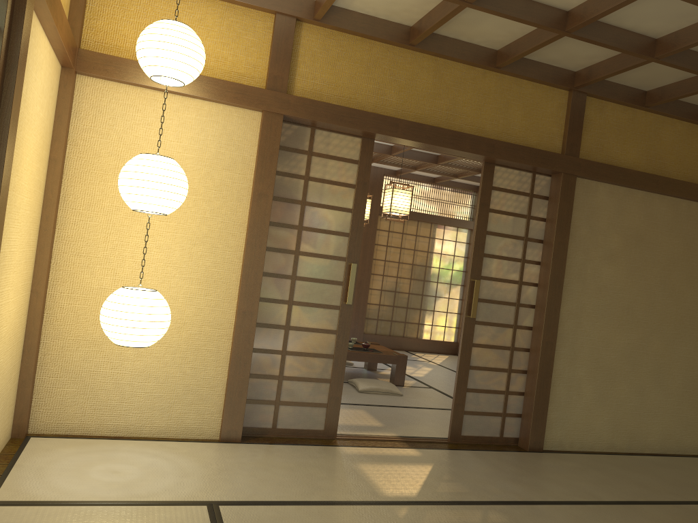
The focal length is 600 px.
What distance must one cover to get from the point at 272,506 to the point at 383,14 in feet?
10.6

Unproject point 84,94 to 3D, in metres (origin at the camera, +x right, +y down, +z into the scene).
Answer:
(-1.64, -1.04, 3.75)

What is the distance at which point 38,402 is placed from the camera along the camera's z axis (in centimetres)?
371

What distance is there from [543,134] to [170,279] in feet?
10.1

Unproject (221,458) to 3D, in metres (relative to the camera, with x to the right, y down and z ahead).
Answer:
(-0.77, 1.20, 3.66)

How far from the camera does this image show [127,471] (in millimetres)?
3263

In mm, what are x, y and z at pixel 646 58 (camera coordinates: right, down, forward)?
(1995, -1364, 4053)

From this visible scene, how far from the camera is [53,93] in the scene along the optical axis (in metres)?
3.48

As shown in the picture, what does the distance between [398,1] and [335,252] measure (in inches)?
69.1

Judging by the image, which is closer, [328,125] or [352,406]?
[328,125]

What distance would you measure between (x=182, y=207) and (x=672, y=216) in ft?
13.5

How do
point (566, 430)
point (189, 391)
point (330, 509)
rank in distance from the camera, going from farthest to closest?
point (566, 430) > point (189, 391) > point (330, 509)

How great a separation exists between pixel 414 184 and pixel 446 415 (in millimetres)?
5420

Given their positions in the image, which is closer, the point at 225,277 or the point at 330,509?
the point at 330,509

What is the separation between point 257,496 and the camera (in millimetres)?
3155

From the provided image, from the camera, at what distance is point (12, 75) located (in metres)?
2.37

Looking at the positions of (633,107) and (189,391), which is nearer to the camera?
(189,391)

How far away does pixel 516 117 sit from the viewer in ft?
15.5

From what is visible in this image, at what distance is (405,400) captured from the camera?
20.0 feet

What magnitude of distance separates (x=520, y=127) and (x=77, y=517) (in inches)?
155

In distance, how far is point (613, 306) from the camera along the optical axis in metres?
5.07

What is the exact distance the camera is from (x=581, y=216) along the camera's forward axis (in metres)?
4.94

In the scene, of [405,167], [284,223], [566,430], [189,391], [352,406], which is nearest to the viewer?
[189,391]
